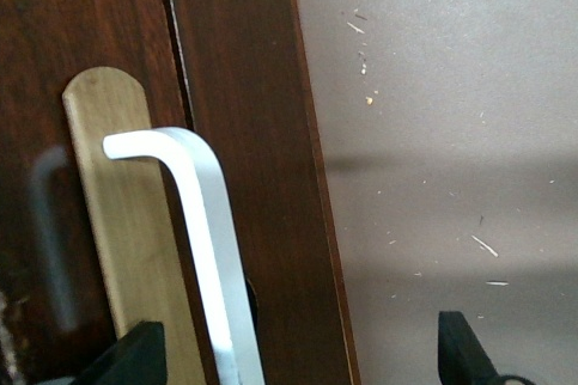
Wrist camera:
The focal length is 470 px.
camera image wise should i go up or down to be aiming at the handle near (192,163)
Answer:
Up
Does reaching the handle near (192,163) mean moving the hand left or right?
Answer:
Left
